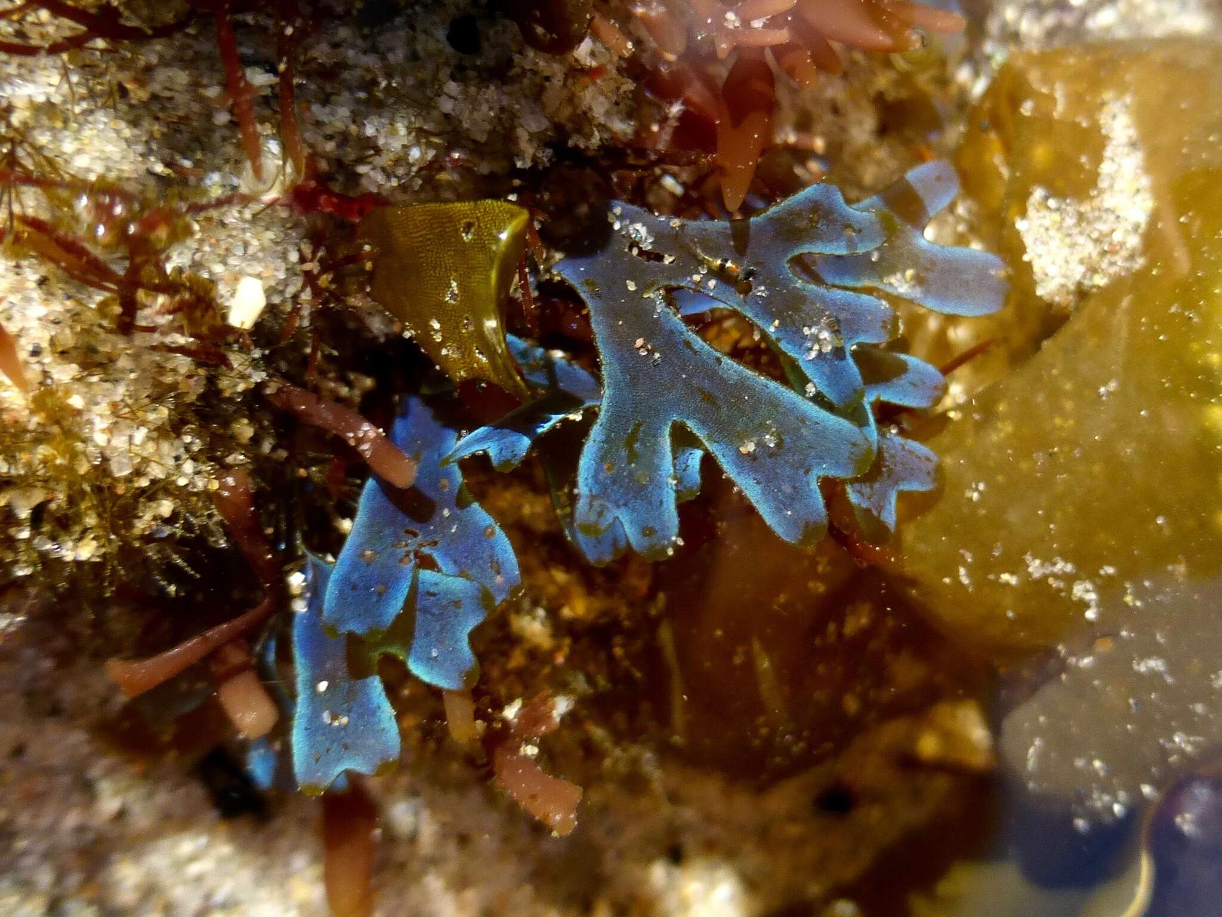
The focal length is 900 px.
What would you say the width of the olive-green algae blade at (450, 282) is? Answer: 0.9 cm
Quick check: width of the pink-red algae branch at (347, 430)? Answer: 0.2 cm
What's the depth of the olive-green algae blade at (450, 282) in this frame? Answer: 5.2 cm
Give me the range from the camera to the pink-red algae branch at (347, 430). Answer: 5.7 cm
